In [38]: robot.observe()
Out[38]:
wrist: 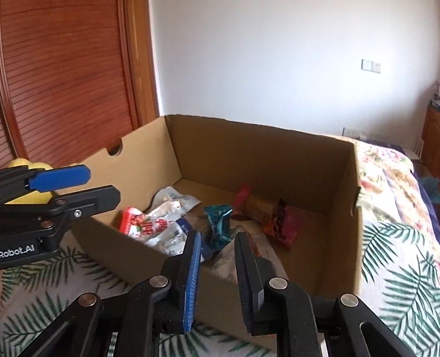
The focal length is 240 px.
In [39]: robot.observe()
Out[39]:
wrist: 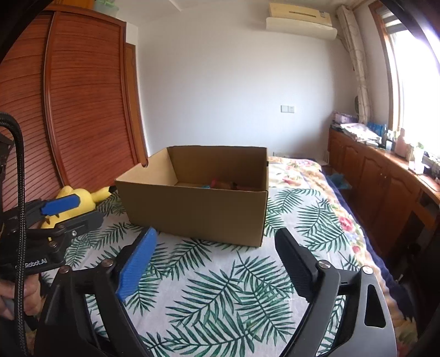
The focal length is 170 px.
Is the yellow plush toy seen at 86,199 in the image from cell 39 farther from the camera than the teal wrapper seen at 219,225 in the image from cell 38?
yes
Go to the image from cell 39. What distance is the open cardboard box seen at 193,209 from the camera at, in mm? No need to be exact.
around 283 millimetres
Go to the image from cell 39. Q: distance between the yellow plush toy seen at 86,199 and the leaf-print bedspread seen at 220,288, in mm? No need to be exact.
around 742 millimetres
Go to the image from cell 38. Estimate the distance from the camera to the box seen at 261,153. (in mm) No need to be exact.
around 336 millimetres
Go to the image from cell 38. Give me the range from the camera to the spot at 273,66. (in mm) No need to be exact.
around 1731 millimetres
